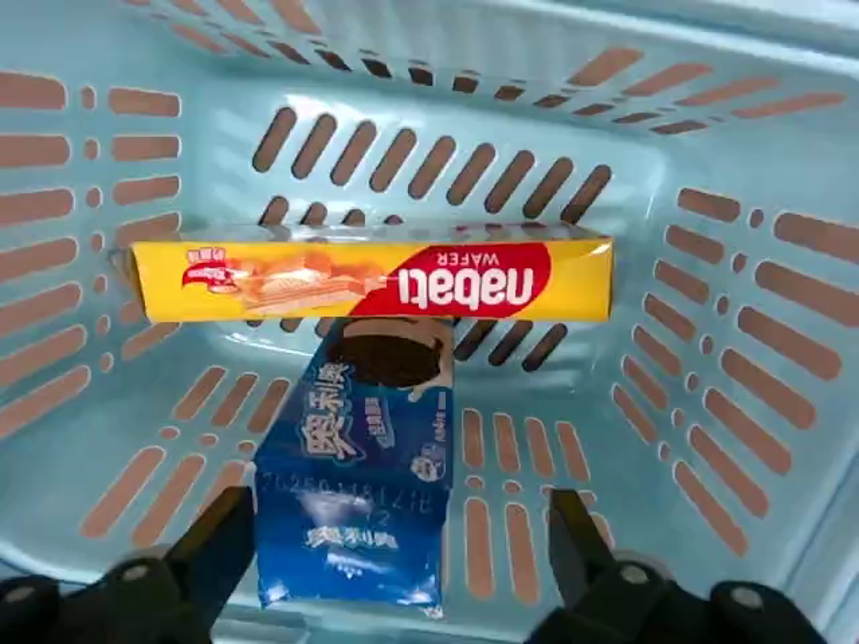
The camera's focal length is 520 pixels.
- Based on the wrist camera, what up or down move of the end effector aligns it with the yellow wafer box seen at [361, 279] in cm? A rough figure will do.
- 6 cm up
- Left or right: where is the yellow wafer box seen at [361, 279] relative to the jaws?
- left
- Approach-axis distance from fingertips to the yellow wafer box seen at [361, 279], please. Use cm. A rough figure will do.
- 6 cm
